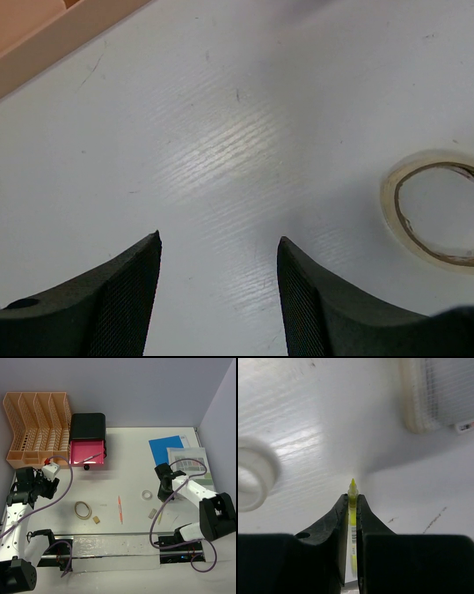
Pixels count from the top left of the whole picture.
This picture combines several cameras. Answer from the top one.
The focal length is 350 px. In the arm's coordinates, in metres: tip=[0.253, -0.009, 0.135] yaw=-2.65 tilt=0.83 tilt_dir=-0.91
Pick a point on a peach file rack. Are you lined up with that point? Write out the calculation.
Peach file rack: pixel (31, 32)
Spot straight below the gripper: (254, 213)
Gap right in the picture ≈ -0.177 m
Gap up in the picture ≈ 0.142 m
Picture right, in the arm's axes = (cos(yaw), sin(yaw)) = (cos(-2.65), sin(-2.65)) = (-0.882, -0.472)
Picture up, in the arm's axes = (-sin(yaw), cos(yaw)) = (0.472, -0.882)
Move = gap right × picture right + gap up × picture up = -0.177 × (-0.882, -0.472) + 0.142 × (0.472, -0.882) = (0.223, -0.042) m
New position = tip + move = (0.253, -0.009) + (0.223, -0.042) = (0.476, -0.051) m
Distance to move = √(0.223² + (-0.042)²) = 0.227 m
Lined up (within 0.02 m)? 0.227 ≥ 0.02, so no
